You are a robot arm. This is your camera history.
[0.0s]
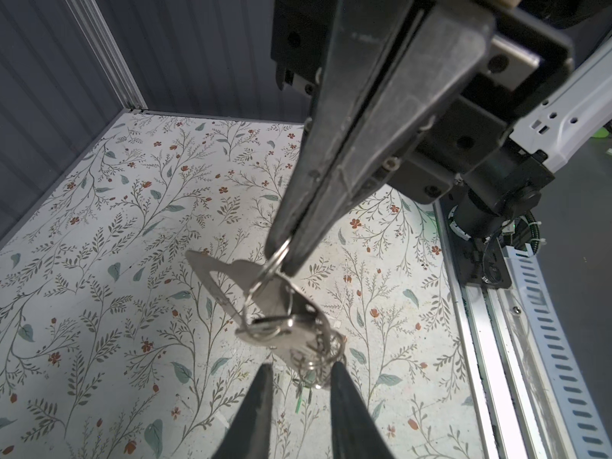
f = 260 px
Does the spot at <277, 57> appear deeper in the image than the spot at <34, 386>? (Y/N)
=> N
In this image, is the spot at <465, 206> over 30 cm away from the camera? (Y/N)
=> Y
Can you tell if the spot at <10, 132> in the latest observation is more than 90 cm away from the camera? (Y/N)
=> N
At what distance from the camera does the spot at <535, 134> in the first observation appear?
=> around 29.4 cm
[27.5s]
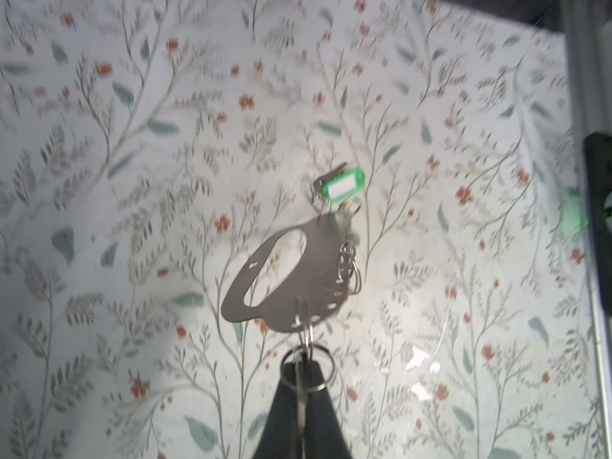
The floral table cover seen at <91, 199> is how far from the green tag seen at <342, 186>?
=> around 23.2 cm
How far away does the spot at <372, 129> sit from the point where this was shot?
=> around 28.5 cm
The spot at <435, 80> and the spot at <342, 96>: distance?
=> around 11.9 cm
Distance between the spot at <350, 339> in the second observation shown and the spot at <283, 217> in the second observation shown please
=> around 12.0 cm
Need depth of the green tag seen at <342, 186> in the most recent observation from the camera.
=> around 25.0 cm
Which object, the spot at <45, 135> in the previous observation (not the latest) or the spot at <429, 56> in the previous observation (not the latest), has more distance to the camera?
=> the spot at <45, 135> in the previous observation (not the latest)
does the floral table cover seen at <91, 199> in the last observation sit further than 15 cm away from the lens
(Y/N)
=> Y
